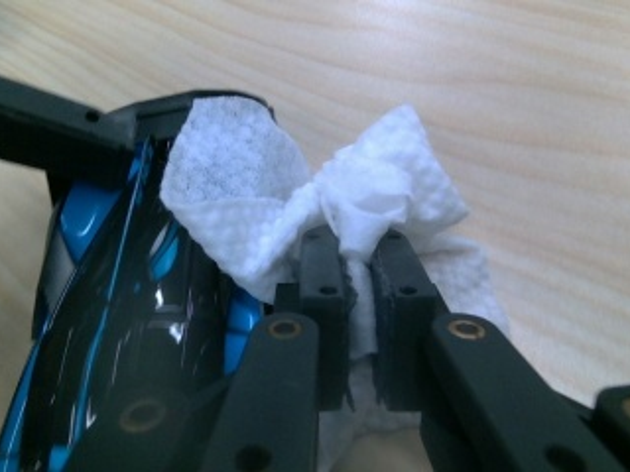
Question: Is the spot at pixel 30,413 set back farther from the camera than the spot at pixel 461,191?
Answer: No

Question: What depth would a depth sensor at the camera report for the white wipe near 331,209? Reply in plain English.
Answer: The white wipe near 331,209 sits about 0.085 meters away.

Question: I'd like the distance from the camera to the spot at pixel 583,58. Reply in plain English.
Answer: 0.131 meters from the camera.

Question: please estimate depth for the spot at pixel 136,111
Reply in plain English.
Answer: I'd say 0.119 meters.

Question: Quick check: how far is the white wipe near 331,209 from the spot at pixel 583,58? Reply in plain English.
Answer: My estimate is 0.105 meters.

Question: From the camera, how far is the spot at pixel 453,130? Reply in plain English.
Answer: The depth is 0.130 meters.

